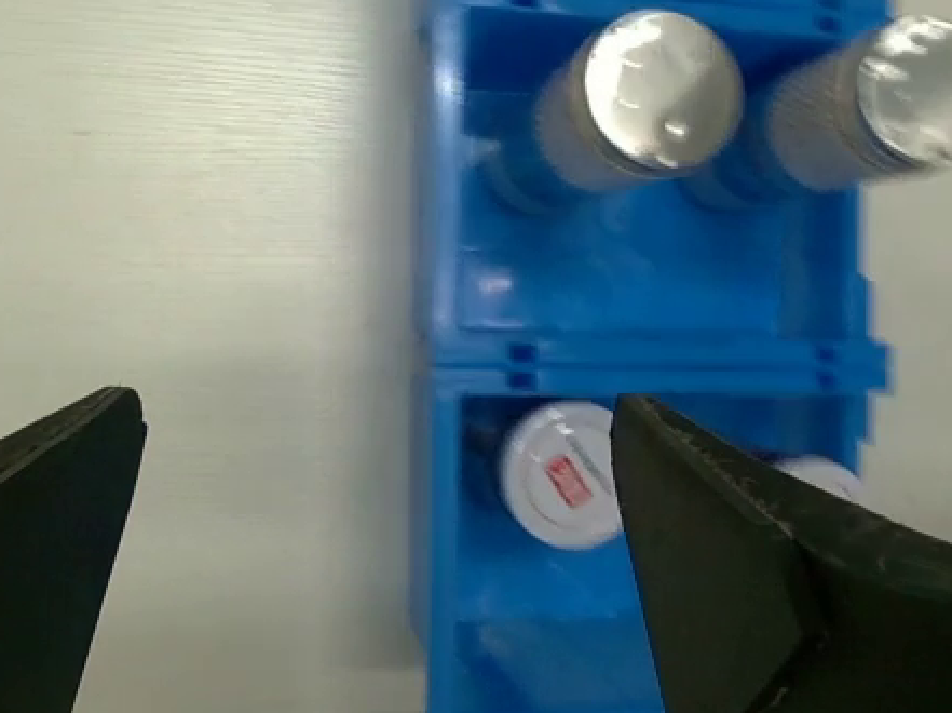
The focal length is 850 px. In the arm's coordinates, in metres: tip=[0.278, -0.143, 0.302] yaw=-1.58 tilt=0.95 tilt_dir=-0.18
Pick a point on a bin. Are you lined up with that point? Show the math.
Bin: pixel (430, 221)
Where the gripper would land if lowered straight down: (268, 373)
Error right in the picture ≈ 0.056 m
Error up in the picture ≈ 0.063 m
Picture right, in the arm's axes = (cos(yaw), sin(yaw)) = (cos(-1.58), sin(-1.58)) = (-0.009, -1.000)
Picture up, in the arm's axes = (-sin(yaw), cos(yaw)) = (1.000, -0.009)
Move = error right * picture right + error up * picture up = 0.056 * (-0.009, -1.000) + 0.063 * (1.000, -0.009) = (0.062, -0.057) m
New position = tip + move = (0.278, -0.143) + (0.062, -0.057) = (0.340, -0.200) m
Distance to move = sqrt(0.062^2 + (-0.057)^2) = 0.084 m
Lined up (within 0.02 m)? 0.084 >= 0.02, so no
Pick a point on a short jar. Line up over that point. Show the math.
Short jar: pixel (560, 476)
Where the gripper would land if lowered straight down: (268, 373)
Error right in the picture ≈ 0.113 m
Error up in the picture ≈ -0.041 m
Picture right, in the arm's axes = (cos(yaw), sin(yaw)) = (cos(-1.58), sin(-1.58)) = (-0.009, -1.000)
Picture up, in the arm's axes = (-sin(yaw), cos(yaw)) = (1.000, -0.009)
Move = error right * picture right + error up * picture up = 0.113 * (-0.009, -1.000) + (-0.041) * (1.000, -0.009) = (-0.042, -0.113) m
New position = tip + move = (0.278, -0.143) + (-0.042, -0.113) = (0.236, -0.256) m
Distance to move = sqrt((-0.042)^2 + (-0.113)^2) = 0.121 m
Lined up before the move (within 0.02 m)? 0.121 >= 0.02, so no
